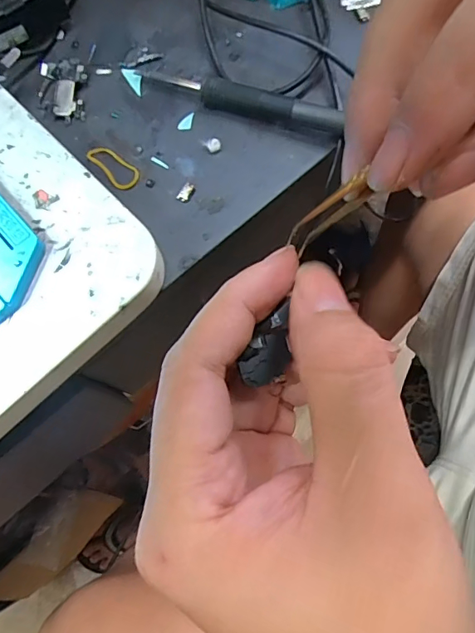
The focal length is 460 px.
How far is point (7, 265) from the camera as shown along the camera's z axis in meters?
0.216

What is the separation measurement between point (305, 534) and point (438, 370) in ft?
1.435

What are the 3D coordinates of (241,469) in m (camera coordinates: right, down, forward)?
(0.001, 0.042, 0.128)

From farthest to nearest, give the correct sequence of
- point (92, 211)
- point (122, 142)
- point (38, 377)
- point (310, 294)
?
point (122, 142) → point (92, 211) → point (38, 377) → point (310, 294)

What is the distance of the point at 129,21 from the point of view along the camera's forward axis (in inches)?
11.89

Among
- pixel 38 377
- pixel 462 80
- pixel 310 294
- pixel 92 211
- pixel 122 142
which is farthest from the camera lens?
pixel 122 142

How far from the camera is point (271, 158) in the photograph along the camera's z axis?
273 mm

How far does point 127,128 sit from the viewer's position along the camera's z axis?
27.9cm

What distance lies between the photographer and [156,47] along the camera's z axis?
0.293 metres

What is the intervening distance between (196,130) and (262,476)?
207 mm

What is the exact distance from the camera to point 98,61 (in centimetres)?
29.0

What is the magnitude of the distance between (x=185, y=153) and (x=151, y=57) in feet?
0.236

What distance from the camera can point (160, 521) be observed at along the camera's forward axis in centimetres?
11.6

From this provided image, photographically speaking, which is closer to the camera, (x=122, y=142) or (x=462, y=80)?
(x=462, y=80)

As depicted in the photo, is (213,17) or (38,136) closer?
(38,136)

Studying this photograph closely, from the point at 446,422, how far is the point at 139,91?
389mm

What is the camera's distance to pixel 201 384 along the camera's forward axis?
129mm

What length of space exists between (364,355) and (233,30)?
10.41 inches

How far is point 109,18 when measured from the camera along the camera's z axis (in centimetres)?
30.2

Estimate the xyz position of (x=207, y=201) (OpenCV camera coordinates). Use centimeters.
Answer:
(-1.7, -6.5, 26.4)

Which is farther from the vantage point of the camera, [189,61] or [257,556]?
[189,61]

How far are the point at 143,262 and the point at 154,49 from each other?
157 mm

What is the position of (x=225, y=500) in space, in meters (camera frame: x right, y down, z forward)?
(-0.003, 0.047, 0.120)
